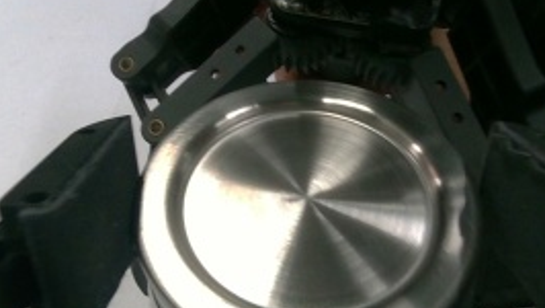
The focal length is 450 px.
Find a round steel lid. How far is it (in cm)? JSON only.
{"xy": [308, 222], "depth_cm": 8.8}
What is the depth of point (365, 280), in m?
0.082
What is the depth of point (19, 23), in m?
0.362
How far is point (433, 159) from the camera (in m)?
0.095
